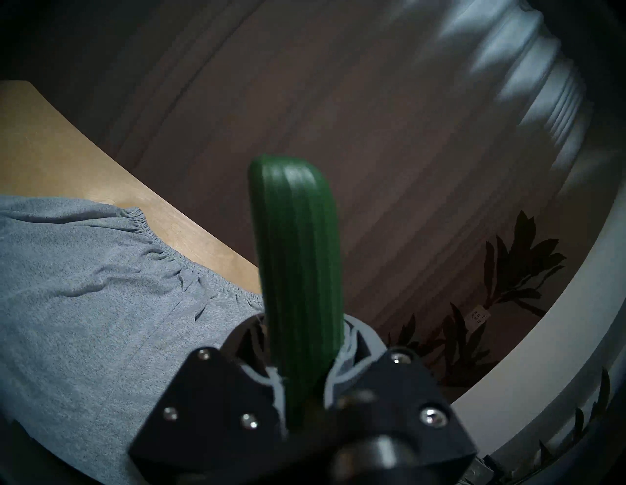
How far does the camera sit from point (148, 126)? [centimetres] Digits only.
90.4
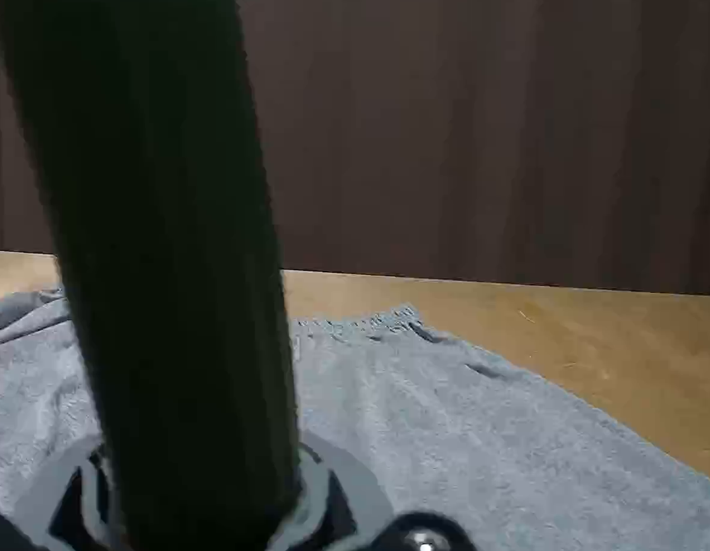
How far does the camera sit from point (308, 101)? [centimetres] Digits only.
110.1
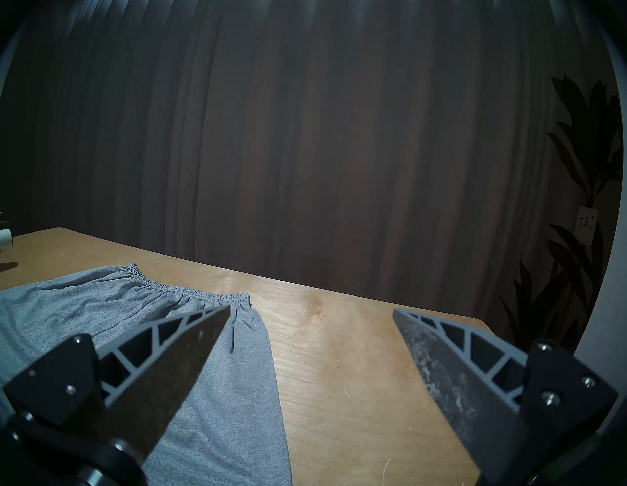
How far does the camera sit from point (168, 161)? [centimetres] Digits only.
118.5
